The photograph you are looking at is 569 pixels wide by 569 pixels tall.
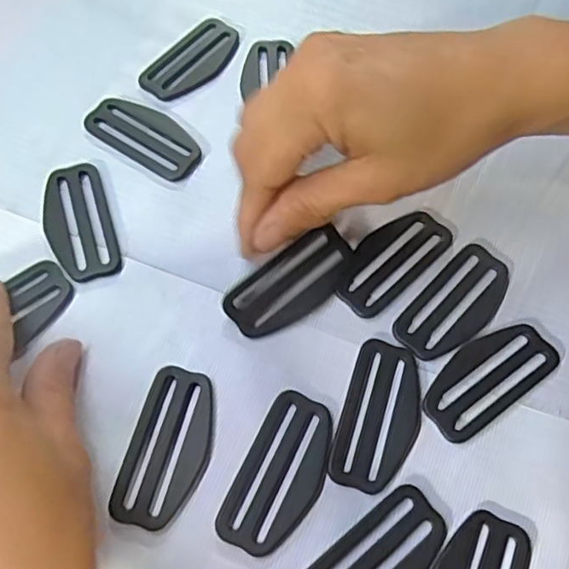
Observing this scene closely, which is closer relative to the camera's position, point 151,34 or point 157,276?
point 157,276

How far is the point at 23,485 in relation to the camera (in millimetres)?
164

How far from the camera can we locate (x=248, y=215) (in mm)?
234

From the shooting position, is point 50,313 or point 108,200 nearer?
point 50,313

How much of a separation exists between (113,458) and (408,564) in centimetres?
11.4

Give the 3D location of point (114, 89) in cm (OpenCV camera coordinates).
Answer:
(-8.6, -9.8, 30.0)

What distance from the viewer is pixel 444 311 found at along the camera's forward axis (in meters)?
0.25

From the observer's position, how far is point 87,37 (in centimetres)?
31.8

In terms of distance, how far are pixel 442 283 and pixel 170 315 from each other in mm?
119

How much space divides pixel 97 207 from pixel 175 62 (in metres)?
0.09

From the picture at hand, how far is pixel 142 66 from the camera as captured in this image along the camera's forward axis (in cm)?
30.6

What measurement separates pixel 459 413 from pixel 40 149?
224 millimetres

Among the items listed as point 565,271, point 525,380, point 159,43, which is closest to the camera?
point 525,380

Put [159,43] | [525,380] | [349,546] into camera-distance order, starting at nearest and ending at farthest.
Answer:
[349,546], [525,380], [159,43]

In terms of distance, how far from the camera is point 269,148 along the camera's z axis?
217 millimetres

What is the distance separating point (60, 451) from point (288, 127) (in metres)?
0.13

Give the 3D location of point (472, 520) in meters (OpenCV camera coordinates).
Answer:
(0.069, 0.087, 0.217)

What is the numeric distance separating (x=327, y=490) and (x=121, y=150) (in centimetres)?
18.1

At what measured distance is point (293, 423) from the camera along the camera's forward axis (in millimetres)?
230

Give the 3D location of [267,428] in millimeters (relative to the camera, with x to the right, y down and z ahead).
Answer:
(-7, 56, 229)

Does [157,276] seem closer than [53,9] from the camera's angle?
Yes

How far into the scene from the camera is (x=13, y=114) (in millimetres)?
293

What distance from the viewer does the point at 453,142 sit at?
0.20m
